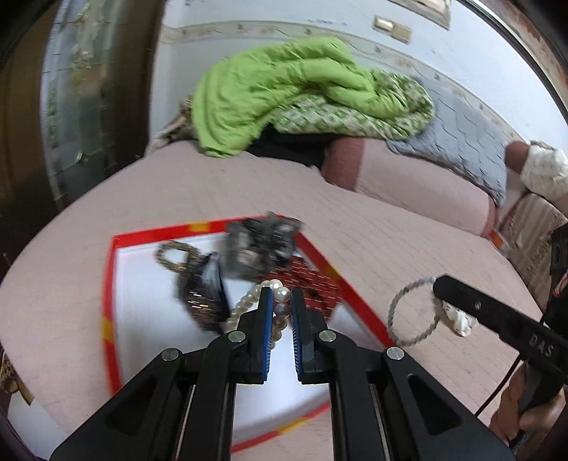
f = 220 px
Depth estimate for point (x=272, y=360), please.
18.1cm
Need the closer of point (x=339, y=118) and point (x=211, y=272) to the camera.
point (x=211, y=272)
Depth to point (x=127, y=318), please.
17.2cm
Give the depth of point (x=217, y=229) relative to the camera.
30.4cm
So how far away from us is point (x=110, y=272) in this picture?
19.2cm
